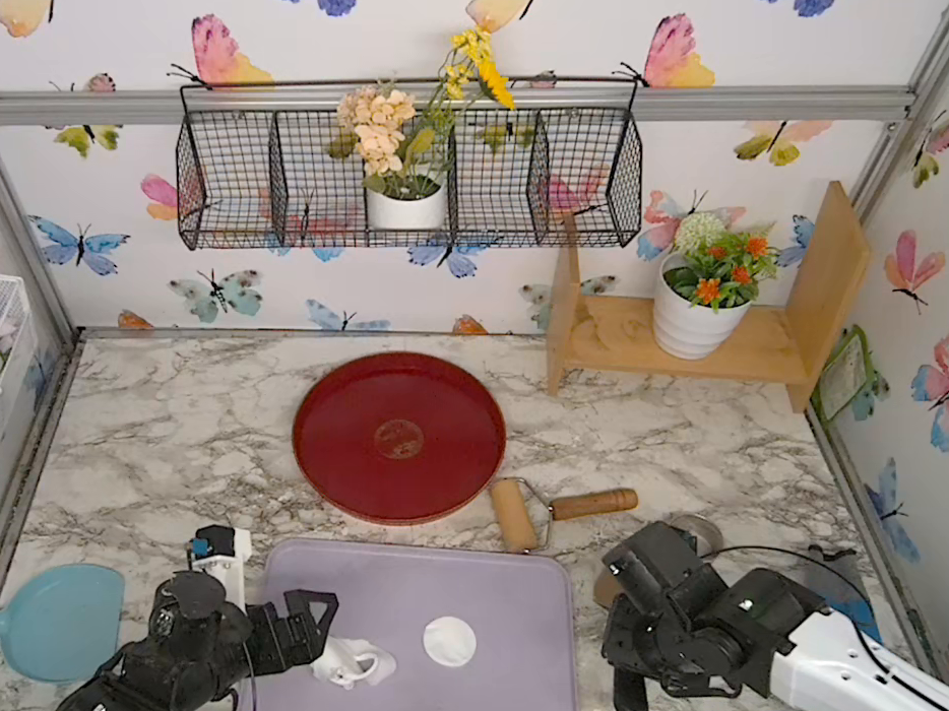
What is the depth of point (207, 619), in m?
0.613
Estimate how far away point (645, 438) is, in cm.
110.5
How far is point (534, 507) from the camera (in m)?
1.027
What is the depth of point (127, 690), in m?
0.619
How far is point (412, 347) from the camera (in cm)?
122.4
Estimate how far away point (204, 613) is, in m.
0.608
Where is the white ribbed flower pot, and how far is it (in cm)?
(684, 330), 105.9 cm
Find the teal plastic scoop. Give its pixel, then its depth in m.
(55, 624), 0.921 m
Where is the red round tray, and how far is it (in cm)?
(395, 437), 110.5 cm
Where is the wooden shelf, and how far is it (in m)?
(616, 337), 1.130 m
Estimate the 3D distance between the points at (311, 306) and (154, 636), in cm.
71.8
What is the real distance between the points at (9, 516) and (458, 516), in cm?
63.1
